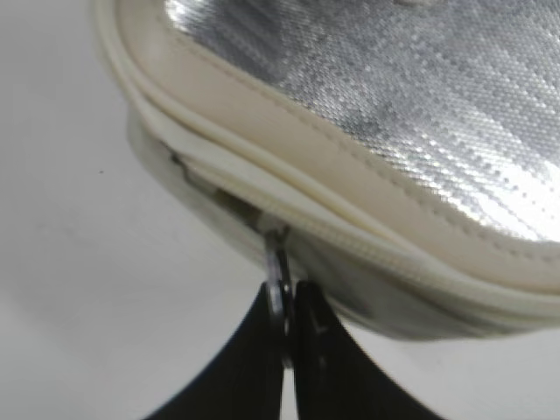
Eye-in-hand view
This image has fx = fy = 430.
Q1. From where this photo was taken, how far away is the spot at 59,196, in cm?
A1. Approximately 23.4 cm.

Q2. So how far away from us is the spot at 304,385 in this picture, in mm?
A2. Approximately 89 mm.

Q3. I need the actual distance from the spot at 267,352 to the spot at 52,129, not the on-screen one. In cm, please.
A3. Approximately 21.4 cm.

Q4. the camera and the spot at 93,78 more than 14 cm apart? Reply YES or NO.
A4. YES.

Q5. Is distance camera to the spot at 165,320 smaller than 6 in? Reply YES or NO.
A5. NO.

